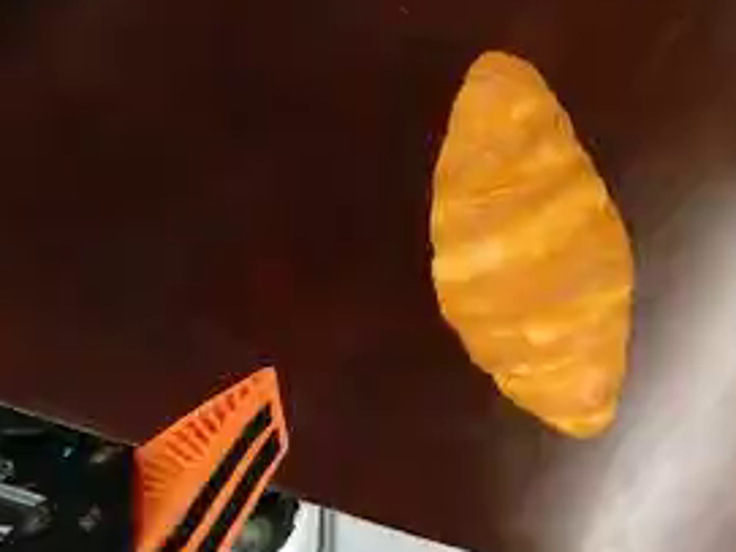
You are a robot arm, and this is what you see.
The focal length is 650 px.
### distance camera the croissant at [533, 246]
approx. 7.8 inches

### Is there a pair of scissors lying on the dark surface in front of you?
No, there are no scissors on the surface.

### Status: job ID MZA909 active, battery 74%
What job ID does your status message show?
MZA909

### Can you tell how far the spot at pixel [66, 88] is from the camera?
approx. 8.8 inches

### Need depth of the spot at pixel [389, 392] from the camera.
approx. 9.9 inches

### I need the actual distance from the croissant at [533, 246] to the spot at pixel [606, 284], not the on-screen one.
approx. 1.1 inches

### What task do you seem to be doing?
Picking up a croissant

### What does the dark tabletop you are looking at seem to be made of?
It seems to be made of dark, polished wood.

